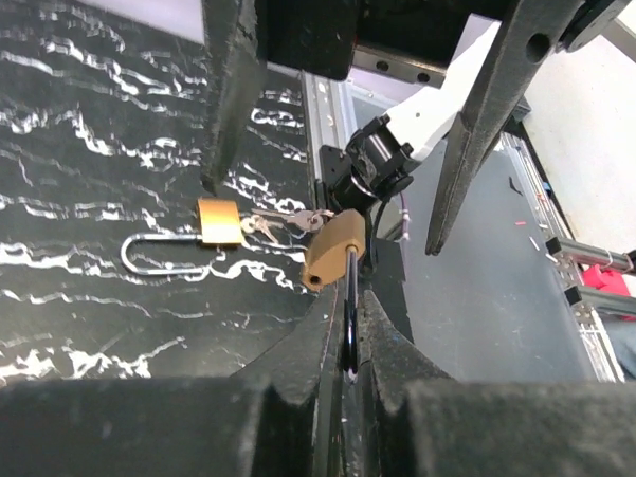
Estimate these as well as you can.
Question: Where along the depth axis is the padlock at pixel (333, 251), counting from the camera in m? Leave out the unit.
Answer: 0.180

Question: Where along the depth axis is the spot at (413, 33), counting from the camera in m? Leave out the unit.
Answer: 0.201

Question: Where along the depth axis is the spot at (71, 253), counting from the camera in m? Leave out the unit.
Answer: 0.455

Question: Where along the depth axis is the spot at (3, 335), counting from the camera in m? Leave out the unit.
Answer: 0.396

